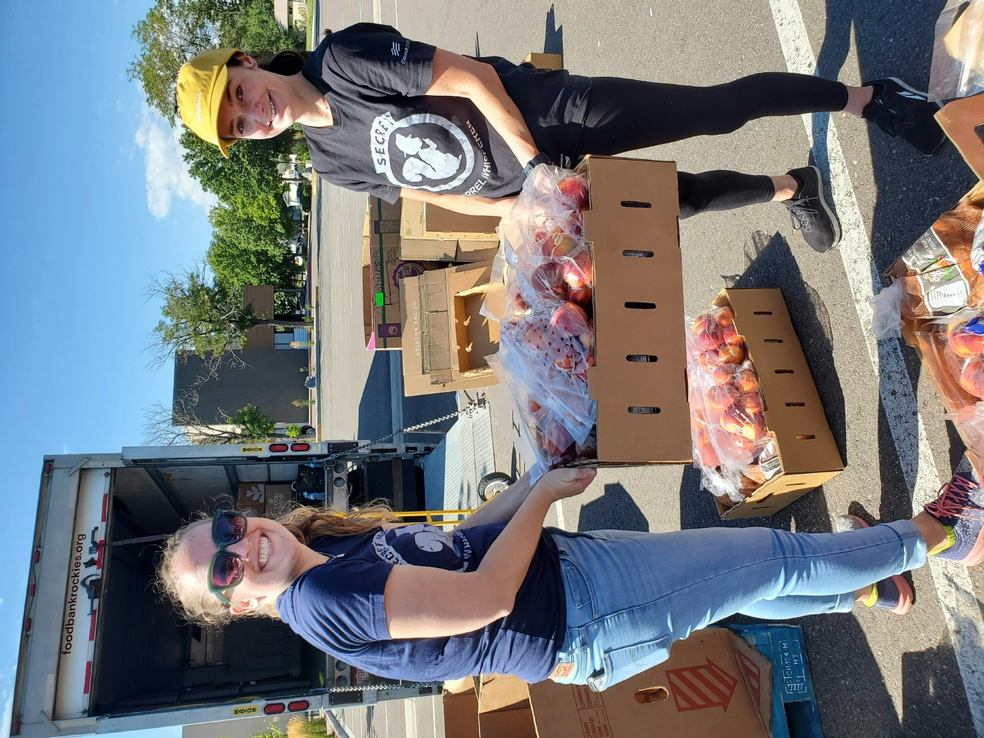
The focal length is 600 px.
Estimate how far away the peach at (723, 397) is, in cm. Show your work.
Edge pixels: (706, 396), (740, 396)
Actual size ≈ 16.9 cm
Size in the image = 740 - 706 = 34 px
Distance from the camera = focal length × actual size / size in the image = 600 × 16.9 / 34 = 298.2 cm
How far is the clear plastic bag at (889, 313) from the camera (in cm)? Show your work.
Edge pixels: (895, 280), (900, 335)
Actual size ≈ 24.2 cm
Size in the image = √((900 - 895)² + (335 - 280)²) = 55 px
Distance from the camera = focal length × actual size / size in the image = 600 × 24.2 / 55 = 264.0 cm
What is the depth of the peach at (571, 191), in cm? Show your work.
Edge pixels: (578, 175), (578, 211)
Actual size ≈ 13.9 cm
Size in the image = 211 - 175 = 36 px
Distance from the camera = focal length × actual size / size in the image = 600 × 13.9 / 36 = 231.7 cm
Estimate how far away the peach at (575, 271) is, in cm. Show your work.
Edge pixels: (581, 249), (581, 288)
Actual size ≈ 14.8 cm
Size in the image = 288 - 249 = 39 px
Distance from the camera = focal length × actual size / size in the image = 600 × 14.8 / 39 = 227.7 cm
